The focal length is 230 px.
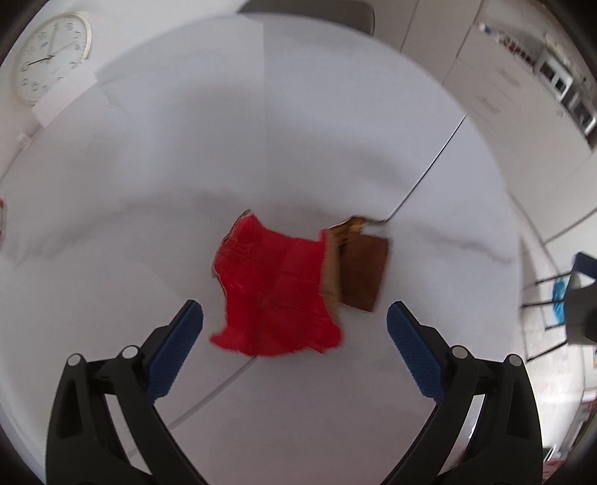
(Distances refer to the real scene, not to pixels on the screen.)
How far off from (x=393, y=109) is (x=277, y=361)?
1.066 ft

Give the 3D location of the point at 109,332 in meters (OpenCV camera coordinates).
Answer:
(-0.159, 0.077, 0.138)

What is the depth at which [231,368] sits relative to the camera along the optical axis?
142 millimetres

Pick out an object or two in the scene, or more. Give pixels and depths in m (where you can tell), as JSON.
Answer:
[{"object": "flat torn red wrapper", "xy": [276, 295]}, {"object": "round white marble-look table", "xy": [336, 131], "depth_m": 0.227}]

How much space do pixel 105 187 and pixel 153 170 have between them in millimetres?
69

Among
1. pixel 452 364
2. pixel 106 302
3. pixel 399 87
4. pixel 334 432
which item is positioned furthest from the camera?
pixel 399 87

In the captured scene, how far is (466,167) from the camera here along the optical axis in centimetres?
23.2

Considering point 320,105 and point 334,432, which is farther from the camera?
point 320,105

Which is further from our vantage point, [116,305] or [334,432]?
[116,305]

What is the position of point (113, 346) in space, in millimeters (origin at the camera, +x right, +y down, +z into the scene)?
(-153, 87, 135)

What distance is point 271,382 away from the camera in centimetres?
14.0

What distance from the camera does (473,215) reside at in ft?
0.671

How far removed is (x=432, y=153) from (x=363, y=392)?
26.9cm

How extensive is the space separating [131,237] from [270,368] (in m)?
0.162

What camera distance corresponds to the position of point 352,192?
0.199 metres

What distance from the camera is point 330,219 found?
0.614 feet

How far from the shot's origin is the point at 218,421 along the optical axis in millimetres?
125

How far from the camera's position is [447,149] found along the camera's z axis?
240 mm
